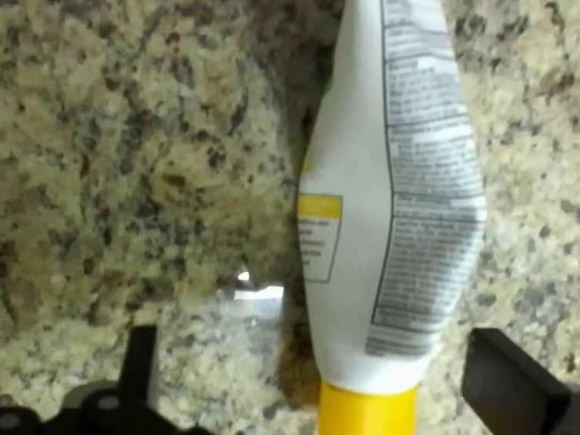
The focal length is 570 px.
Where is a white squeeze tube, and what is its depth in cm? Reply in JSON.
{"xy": [389, 184], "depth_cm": 17.8}
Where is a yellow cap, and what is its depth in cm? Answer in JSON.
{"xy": [365, 421], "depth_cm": 19.3}
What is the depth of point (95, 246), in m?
0.193
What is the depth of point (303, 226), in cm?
19.5
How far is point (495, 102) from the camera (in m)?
0.200
